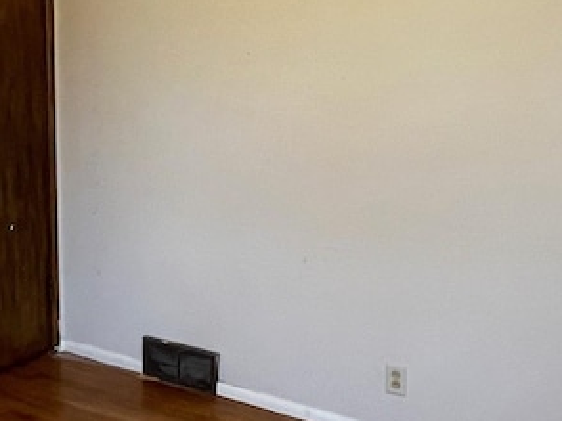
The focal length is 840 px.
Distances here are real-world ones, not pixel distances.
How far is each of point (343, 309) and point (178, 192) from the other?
2.72ft

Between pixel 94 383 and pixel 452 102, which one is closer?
pixel 452 102

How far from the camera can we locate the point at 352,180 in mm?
3035

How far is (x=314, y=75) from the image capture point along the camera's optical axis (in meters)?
3.05

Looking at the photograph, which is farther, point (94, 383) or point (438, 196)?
point (94, 383)

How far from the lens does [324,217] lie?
10.2 feet

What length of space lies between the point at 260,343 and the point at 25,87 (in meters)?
1.47

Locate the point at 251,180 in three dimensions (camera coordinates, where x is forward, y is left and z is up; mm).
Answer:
(3242, 118, 114)

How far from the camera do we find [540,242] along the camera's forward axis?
9.07 feet

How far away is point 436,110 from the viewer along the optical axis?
2858 millimetres

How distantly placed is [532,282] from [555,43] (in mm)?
742

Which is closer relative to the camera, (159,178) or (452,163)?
(452,163)

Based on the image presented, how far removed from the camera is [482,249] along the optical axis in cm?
286

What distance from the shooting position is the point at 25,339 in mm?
3673

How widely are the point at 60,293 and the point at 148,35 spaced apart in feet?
4.19

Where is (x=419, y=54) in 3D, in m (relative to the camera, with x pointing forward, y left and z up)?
(2.85, -0.45, 0.51)

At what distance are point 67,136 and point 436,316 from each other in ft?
5.81

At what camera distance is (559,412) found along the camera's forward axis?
9.24 feet

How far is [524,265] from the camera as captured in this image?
2.80 metres

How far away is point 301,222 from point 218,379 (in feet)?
2.59

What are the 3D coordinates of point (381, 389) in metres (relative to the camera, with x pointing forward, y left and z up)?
(3.11, -0.36, -0.65)
